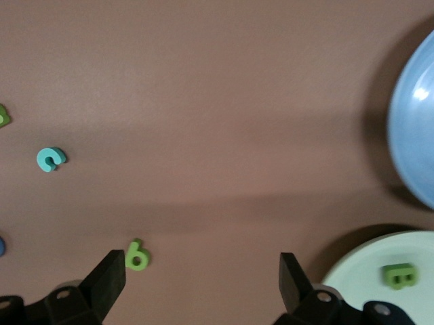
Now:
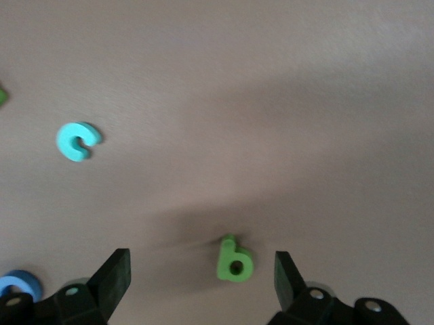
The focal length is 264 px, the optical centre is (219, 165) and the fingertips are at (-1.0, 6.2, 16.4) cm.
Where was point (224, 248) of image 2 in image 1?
[131, 246]
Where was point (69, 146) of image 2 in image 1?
[44, 162]
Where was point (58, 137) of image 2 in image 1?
[38, 156]
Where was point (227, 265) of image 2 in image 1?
[131, 258]
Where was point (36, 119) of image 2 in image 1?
[25, 139]
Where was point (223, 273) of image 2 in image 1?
[128, 263]
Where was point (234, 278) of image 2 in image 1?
[134, 267]
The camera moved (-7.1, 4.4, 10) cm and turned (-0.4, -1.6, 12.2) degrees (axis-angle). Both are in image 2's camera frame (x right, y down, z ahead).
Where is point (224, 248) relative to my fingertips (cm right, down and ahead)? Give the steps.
In image 1: (131, 246)
Lens distortion: small
Corrected for the turn = (131, 246) rotated by (0.4, 1.6, -12.2) degrees = (158, 259)
Shift in x = 158 - 224 = -66 px
Pixels from centre = 158 - 219 = -61 px
Depth = (focal length · move right - pixels from centre · move ahead) / shift = (264 · (-7.1) - (-61) · 10) / (-66) = (-1874.4 - (-610)) / (-66) = -1264.4 / (-66) = 19.2 cm
Right of the camera = (x - centre x) · depth / focal length = (224 - 219) · 19.2 / 264 = 0.4 cm
Down from the camera = (y - centre y) · depth / focal length = (248 - 165) · 19.2 / 264 = 6.0 cm
From the fingertips = (right, down, depth) - fingertips = (0.4, 6.0, 19.2) - (-1.0, 6.2, 16.4) = (1.4, -0.2, 2.8) cm
Is that point where the fingertips would close? no
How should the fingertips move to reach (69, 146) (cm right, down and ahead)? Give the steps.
In image 1: (44, 162)
Lens distortion: small
Corrected for the turn = (44, 162) rotated by (0.4, 1.6, -12.2) degrees = (57, 196)
Shift in y = 196 - 146 = 50 px
Pixels from centre = 196 - 165 = 31 px
Depth = (focal length · move down - pixels from centre · move ahead) / shift = (264 · 4.4 - 31 · 10) / 50 = (1161.6 - 310) / 50 = 851.6 / 50 = 17.0 cm
Right of the camera = (x - centre x) · depth / focal length = (69 - 219) · 17.0 / 264 = -9.7 cm
Down from the camera = (y - centre y) · depth / focal length = (146 - 165) · 17.0 / 264 = -1.2 cm
From the fingertips = (right, down, depth) - fingertips = (-9.7, -1.2, 17.0) - (-1.0, 6.2, 16.4) = (-8.7, -7.4, 0.6) cm
Is that point where the fingertips would close? no
